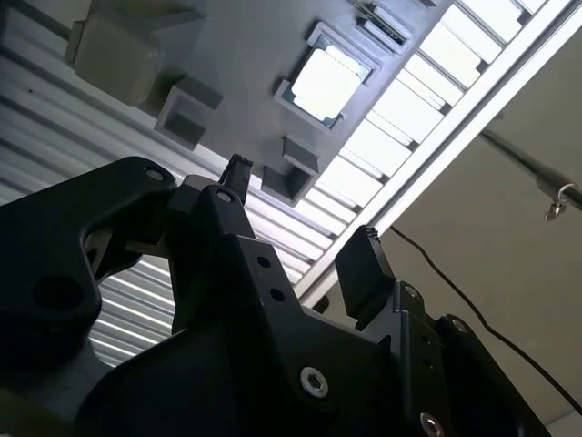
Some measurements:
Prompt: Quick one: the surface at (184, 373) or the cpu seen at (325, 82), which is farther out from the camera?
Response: The cpu seen at (325, 82) is the farther one.

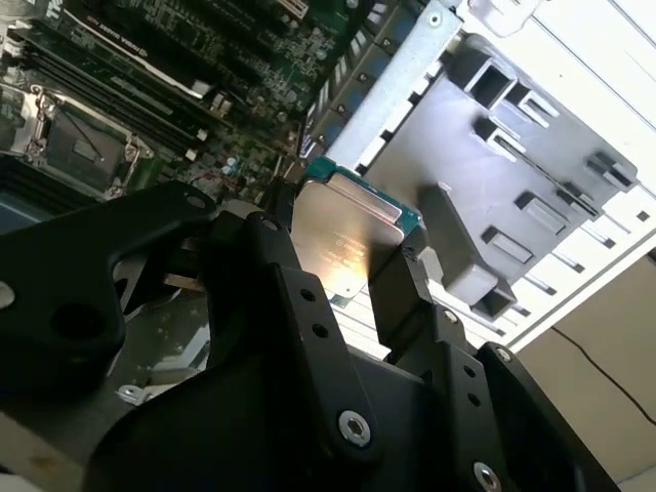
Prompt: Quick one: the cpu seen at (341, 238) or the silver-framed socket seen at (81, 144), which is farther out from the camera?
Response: The silver-framed socket is the farther one.

